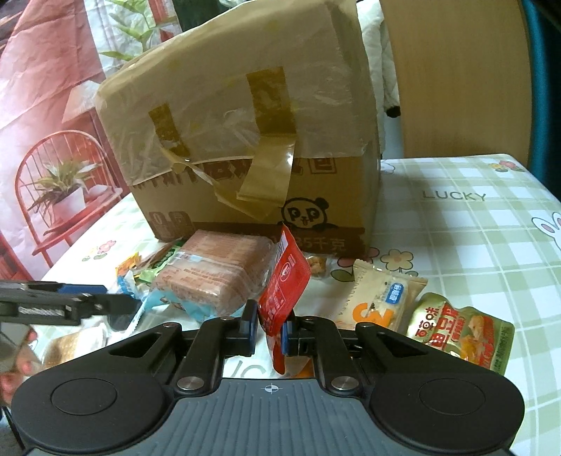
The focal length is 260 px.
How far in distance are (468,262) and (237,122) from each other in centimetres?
23.8

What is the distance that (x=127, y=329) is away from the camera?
0.233 metres

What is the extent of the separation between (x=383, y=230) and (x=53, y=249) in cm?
110.1

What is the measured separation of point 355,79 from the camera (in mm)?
151

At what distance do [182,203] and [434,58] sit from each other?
1.811 feet

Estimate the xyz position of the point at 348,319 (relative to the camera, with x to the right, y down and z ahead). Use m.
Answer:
(0.048, 0.046, 0.157)

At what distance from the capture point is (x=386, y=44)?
0.513 meters

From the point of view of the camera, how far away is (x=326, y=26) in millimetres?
122

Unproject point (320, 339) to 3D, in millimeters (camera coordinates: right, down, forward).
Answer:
(16, 30, 80)

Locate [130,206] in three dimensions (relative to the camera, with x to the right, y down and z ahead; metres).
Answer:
(-0.327, -0.091, 0.541)

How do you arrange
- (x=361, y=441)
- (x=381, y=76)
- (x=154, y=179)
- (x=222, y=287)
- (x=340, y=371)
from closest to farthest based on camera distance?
(x=361, y=441)
(x=340, y=371)
(x=222, y=287)
(x=154, y=179)
(x=381, y=76)

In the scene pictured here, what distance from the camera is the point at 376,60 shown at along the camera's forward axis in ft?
1.793

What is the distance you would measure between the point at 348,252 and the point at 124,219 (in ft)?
1.494

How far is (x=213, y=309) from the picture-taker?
19.6cm

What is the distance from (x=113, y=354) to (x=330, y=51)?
19.4 cm

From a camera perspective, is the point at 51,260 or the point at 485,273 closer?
the point at 485,273

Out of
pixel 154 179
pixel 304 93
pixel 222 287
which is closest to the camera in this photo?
pixel 304 93

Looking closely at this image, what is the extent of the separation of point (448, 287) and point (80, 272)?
0.510 metres

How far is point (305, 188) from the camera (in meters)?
0.212

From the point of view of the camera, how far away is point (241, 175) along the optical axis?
0.225 meters

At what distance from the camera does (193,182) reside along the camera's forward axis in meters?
0.254

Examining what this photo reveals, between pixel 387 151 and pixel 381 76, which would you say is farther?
pixel 387 151
